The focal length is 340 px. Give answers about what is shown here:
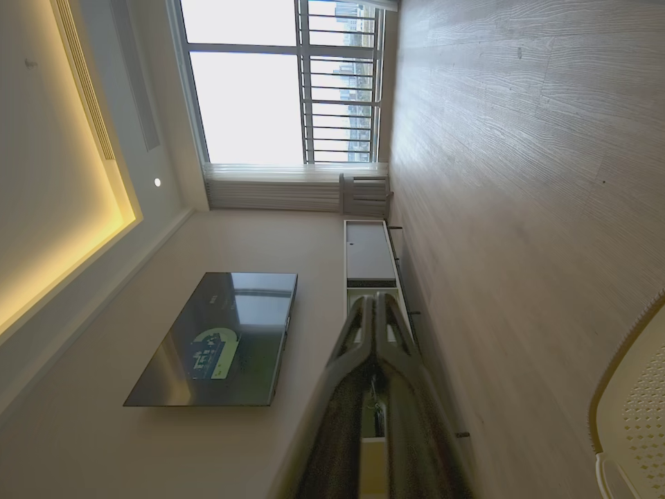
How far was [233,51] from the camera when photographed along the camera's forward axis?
11.316 feet

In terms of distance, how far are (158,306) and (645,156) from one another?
288.4cm

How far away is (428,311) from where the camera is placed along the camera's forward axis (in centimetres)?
206.7

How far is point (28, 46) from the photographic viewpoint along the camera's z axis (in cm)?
249.3

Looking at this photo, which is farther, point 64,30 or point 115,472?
point 64,30

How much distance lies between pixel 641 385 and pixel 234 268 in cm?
290.5

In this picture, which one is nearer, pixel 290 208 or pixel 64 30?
pixel 64 30

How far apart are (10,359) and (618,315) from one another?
2952mm

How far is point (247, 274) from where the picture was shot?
277.8 centimetres

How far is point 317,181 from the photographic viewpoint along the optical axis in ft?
12.01

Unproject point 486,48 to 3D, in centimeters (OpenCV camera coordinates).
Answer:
(53.0, -69.4, 111.6)

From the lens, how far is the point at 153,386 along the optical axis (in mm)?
1937

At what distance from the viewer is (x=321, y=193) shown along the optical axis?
12.250 ft

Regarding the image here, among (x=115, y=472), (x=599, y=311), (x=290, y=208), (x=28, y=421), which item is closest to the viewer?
(x=599, y=311)

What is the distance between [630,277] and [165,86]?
154.26 inches

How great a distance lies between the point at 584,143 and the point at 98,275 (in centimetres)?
327.0

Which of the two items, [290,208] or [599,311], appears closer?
[599,311]

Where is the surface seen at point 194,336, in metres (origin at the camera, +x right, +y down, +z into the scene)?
(-0.850, 0.540, 2.234)

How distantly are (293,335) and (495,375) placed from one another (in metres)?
1.44

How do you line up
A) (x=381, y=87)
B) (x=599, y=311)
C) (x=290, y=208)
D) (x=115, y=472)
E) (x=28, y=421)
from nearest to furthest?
(x=599, y=311), (x=115, y=472), (x=28, y=421), (x=381, y=87), (x=290, y=208)

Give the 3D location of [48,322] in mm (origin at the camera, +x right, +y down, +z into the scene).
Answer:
(-1881, 486, 2448)

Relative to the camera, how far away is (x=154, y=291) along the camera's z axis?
9.327 feet

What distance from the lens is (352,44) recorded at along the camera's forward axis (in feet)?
10.91
